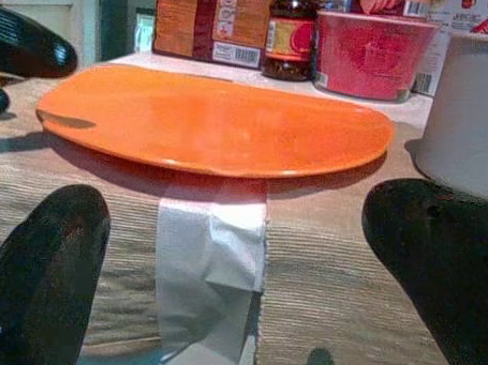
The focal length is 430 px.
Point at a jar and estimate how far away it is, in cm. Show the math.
Pixel: (294, 2)
Opposite edges: (268, 29), (312, 35)
Apparent size = √((312 - 268)² + (35 - 29)²) = 44 px
Real size ≈ 5.4 cm
Depth = focal length × real size / apparent size = 430 × 5.4 / 44 = 52.8 cm
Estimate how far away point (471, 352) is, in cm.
7.2
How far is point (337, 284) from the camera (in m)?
0.176
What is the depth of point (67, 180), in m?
0.203
